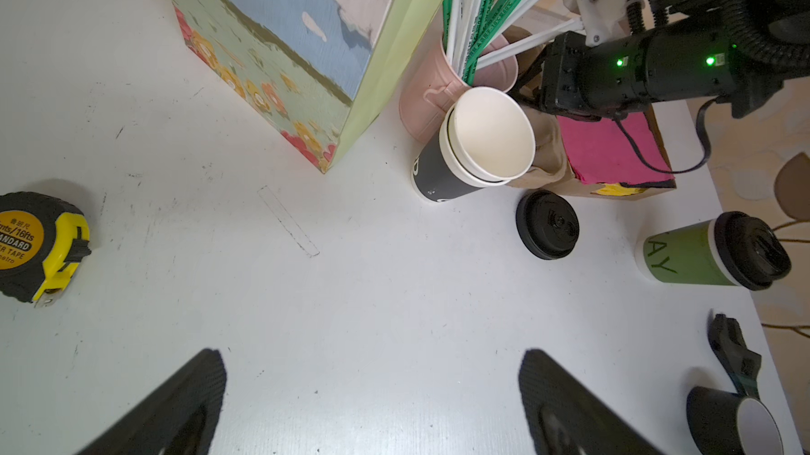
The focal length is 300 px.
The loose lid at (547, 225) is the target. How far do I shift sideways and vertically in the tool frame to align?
Right: 23.1 centimeters / down: 12.3 centimeters

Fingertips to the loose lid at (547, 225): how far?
Approx. 38.0 centimeters

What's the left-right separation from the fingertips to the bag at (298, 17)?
Left: 4.6 centimeters

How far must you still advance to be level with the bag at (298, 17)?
Approx. 16.3 centimeters

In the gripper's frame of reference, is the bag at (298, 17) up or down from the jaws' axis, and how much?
Up: 9.6 centimeters

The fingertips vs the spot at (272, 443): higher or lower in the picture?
Higher

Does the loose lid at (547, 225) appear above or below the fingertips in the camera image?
Above

